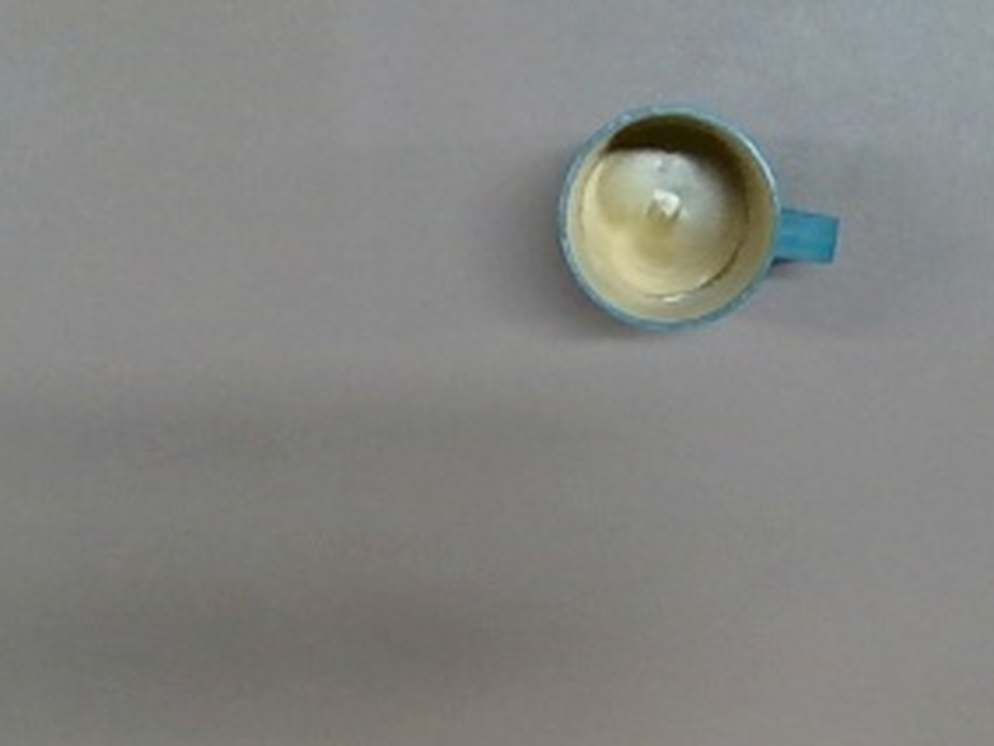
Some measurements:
[request] Does the cup at column 673, row 222 measure wider than 21 cm across? Write 1 for yes and 0 for no.
[reply] 0
[request] How far is the handle at column 806, row 239 located from the cup at column 673, row 222? Use cm. Reply in plain English.
[reply] It's about 5.9 cm.
[request] Compute the depth of the cup at column 673, row 222 in camera coordinates. Use cm. Reply in plain English.
[reply] The cup at column 673, row 222 sits about 58.3 cm away.
